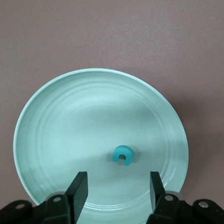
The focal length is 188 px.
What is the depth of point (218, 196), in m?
0.237
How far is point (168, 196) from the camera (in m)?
0.115
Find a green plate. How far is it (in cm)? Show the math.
Pixel: (71, 137)
Edges: (13, 146), (188, 146)
Span in the image = 188 - 13 = 175 px
Real span ~ 19.4 cm
Distance = focal length * real span / span in the image = 188 * 19.4 / 175 = 20.8 cm
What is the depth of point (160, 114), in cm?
20.9
